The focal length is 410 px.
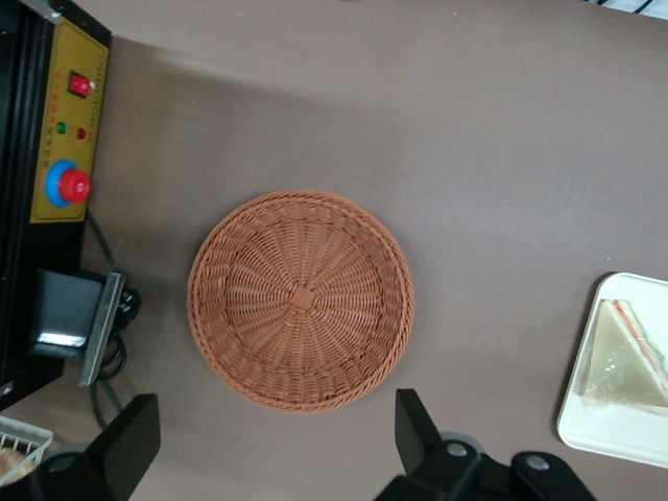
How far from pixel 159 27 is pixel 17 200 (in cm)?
28.8

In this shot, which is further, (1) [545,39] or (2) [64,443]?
(2) [64,443]

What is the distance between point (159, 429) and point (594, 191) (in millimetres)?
602

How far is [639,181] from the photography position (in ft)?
1.803

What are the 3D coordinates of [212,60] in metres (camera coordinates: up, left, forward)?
(0.263, 0.167, 0.541)

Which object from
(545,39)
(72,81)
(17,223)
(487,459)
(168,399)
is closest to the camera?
(487,459)

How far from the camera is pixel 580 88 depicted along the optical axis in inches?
21.17

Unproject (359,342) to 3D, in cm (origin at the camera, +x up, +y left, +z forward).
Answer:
(-12.1, -3.2, 56.4)

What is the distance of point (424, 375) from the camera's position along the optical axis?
0.583 meters

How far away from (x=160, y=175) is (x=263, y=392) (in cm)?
32.9

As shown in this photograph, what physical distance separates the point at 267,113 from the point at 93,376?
0.410 meters

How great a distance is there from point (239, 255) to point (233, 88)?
0.226m

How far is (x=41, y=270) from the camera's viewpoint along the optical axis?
0.480 meters

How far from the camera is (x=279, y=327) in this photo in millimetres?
561

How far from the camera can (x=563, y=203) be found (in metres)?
0.554

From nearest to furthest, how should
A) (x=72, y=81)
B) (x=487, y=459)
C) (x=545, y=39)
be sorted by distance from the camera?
(x=487, y=459)
(x=72, y=81)
(x=545, y=39)

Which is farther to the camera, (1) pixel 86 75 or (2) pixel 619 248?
(2) pixel 619 248

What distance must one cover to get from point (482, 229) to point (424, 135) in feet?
0.499

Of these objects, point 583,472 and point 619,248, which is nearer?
point 619,248

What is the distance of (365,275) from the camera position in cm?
55.2

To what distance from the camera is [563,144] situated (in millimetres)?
546

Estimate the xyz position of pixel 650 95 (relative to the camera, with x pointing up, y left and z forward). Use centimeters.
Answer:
(21.4, -41.8, 53.7)

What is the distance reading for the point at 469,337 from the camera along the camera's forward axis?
1.893ft
